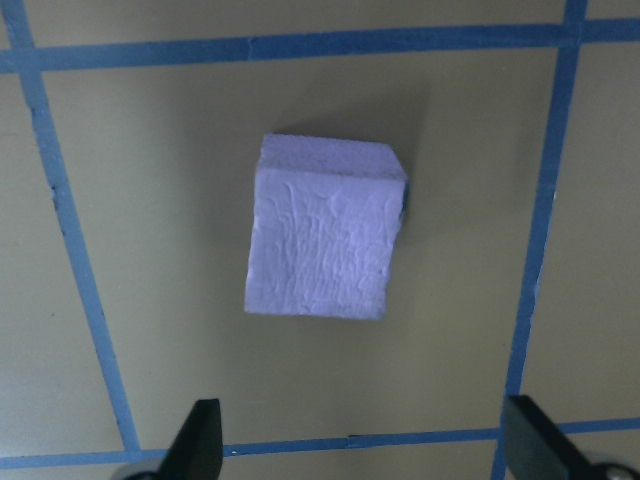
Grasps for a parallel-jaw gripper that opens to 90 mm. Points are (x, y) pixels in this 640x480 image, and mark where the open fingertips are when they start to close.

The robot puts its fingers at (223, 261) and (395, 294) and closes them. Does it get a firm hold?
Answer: Yes

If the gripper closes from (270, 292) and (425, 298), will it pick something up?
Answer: No

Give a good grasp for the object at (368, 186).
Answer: [[231, 211], [407, 229]]

